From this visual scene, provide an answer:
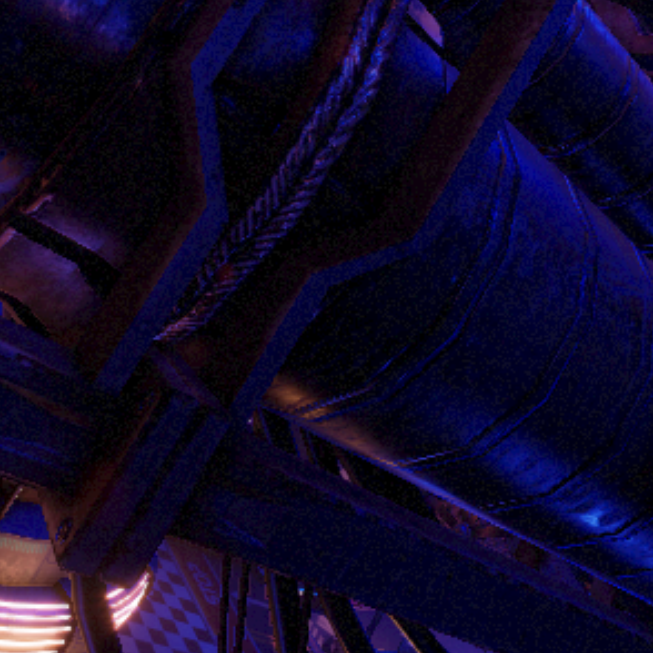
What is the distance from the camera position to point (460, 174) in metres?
1.60

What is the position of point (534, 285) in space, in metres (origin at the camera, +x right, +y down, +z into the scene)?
(0.63, -0.14, 2.23)

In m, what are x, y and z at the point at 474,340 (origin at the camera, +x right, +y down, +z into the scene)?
(0.43, 0.02, 2.17)

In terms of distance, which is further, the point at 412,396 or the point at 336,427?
the point at 336,427

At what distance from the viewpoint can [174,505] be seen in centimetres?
139

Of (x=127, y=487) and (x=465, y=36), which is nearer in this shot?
(x=127, y=487)

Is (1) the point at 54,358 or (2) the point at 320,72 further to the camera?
(2) the point at 320,72

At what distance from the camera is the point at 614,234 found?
9.03 ft

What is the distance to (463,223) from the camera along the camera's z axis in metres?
2.00

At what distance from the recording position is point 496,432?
2471 mm

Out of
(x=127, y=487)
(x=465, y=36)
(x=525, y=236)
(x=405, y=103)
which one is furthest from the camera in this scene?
(x=465, y=36)

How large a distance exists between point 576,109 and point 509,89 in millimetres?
1784

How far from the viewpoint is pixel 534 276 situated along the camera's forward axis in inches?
87.2

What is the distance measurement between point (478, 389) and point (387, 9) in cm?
124

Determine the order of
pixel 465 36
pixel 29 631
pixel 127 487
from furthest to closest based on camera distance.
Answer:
pixel 29 631 > pixel 465 36 > pixel 127 487

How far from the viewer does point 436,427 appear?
2379 mm

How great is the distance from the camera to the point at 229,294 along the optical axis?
156 centimetres

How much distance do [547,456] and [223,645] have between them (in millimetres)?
1841

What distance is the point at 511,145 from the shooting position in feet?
7.47

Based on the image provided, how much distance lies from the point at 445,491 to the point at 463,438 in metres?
0.52

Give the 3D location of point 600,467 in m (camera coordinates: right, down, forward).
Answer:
(0.96, 0.46, 2.76)

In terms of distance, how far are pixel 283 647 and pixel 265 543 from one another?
1.76m

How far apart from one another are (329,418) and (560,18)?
54.0 inches
